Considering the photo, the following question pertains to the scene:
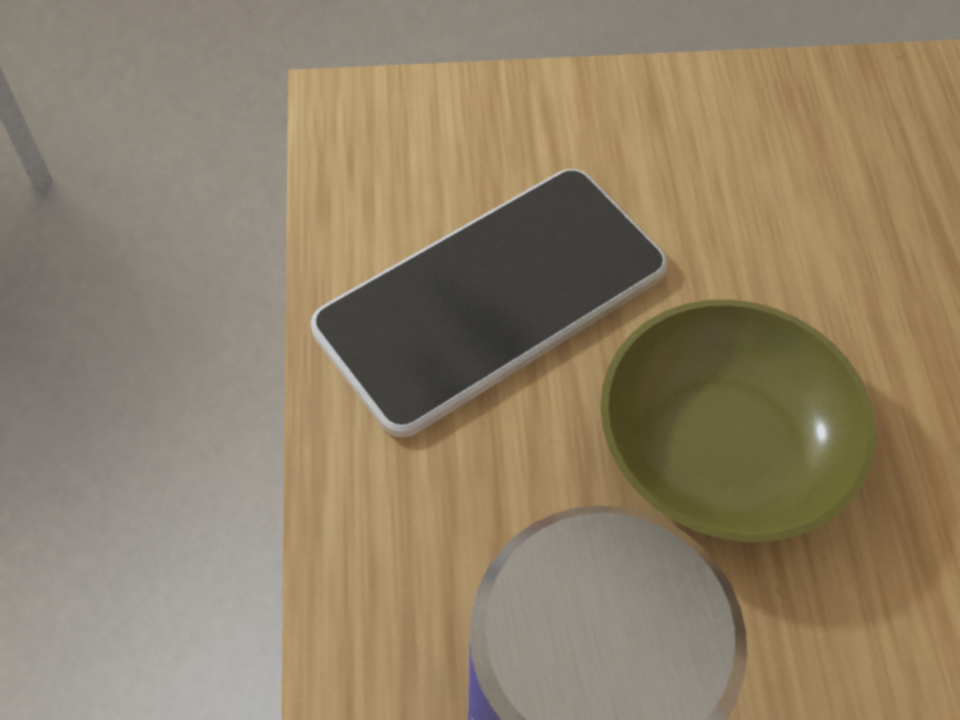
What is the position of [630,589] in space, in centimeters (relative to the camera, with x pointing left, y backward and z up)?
(-4.0, -31.8, -6.2)

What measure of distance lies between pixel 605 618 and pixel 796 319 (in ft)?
0.642

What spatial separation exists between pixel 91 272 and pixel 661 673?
1.382 meters

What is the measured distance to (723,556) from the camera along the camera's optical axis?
0.440 m

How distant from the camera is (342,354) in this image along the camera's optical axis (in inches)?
18.61

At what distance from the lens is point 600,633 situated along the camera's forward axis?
1.021 feet

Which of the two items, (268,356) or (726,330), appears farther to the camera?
(268,356)

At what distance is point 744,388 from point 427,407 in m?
0.127

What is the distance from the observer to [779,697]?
41.3 centimetres

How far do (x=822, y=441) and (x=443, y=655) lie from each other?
0.167 m

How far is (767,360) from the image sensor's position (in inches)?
18.59

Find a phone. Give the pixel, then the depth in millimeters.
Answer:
(486,300), 487 millimeters

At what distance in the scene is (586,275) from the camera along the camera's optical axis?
494mm

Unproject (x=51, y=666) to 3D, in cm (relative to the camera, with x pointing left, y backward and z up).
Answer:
(46.7, -128.7, -33.4)

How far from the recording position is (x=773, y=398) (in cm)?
47.0

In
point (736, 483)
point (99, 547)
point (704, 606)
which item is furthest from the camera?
point (99, 547)

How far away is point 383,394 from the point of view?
46.4 centimetres
